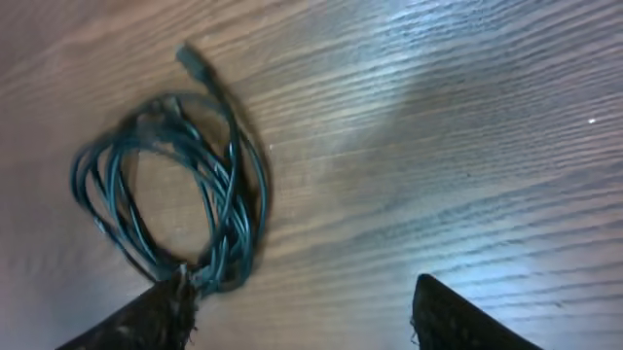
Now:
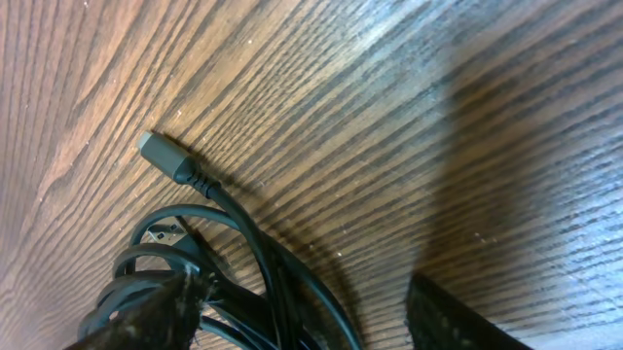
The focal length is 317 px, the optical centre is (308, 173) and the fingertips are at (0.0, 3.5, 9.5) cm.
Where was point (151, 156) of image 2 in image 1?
[183, 59]
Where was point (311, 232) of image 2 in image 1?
[261, 131]
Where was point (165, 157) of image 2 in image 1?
[192, 62]
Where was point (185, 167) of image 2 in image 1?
[202, 73]
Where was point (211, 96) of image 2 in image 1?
[231, 37]
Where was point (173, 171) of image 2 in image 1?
[195, 73]
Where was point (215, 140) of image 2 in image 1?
[224, 62]
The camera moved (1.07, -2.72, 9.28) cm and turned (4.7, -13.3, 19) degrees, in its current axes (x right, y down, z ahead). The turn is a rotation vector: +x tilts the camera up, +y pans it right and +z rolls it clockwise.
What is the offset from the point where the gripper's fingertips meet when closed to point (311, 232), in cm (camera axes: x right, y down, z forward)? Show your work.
Same point in image 1: (261, 131)
Lens distortion: small
Without the rotation = (261, 131) rotated by (-4.7, 13.3, -19) degrees = (327, 162)
Parallax in y = 162 − 232 = -70 px
Pixels from centre = 162 − 173 = -11 px
Depth = (focal length × move down − pixels from centre × move ahead) / parallax = (317 × (-2.72) − (-11) × 9.28) / (-70) = (-862.24 − (-102.08)) / (-70) = -760.16 / (-70) = 10.9 cm
Right of the camera = (x − centre x) × depth / focal length = (311 − 308) × 10.9 / 317 = 0.1 cm
Down from the camera = (y − centre y) × depth / focal length = (232 − 173) × 10.9 / 317 = 2.0 cm
Offset = (right, down, depth) − fingertips = (0.1, 2.0, 10.9) − (0.0, 3.5, 9.5) = (0.1, -1.5, 1.4) cm
Between the fingers? no
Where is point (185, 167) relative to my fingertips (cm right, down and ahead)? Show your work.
Same point in image 1: (202, 73)
Lens distortion: small
Without the rotation = (202, 73) rotated by (-4.7, 13.3, -19) degrees = (259, 130)
Parallax in x = 259 − 185 = 74 px
Pixels from centre = 259 − 308 = -49 px
Depth = (focal length × move right − pixels from centre × move ahead) / parallax = (317 × 1.07 − (-49) × 9.28) / 74 = (339.19 − (-454.72)) / 74 = 793.91 / 74 = 10.7 cm
Right of the camera = (x − centre x) × depth / focal length = (185 − 308) × 10.7 / 317 = -4.2 cm
Down from the camera = (y − centre y) × depth / focal length = (167 − 173) × 10.7 / 317 = -0.2 cm
Offset = (right, down, depth) − fingertips = (-4.2, -0.2, 10.7) − (0.0, 3.5, 9.5) = (-4.2, -3.7, 1.2) cm
Between the fingers? no
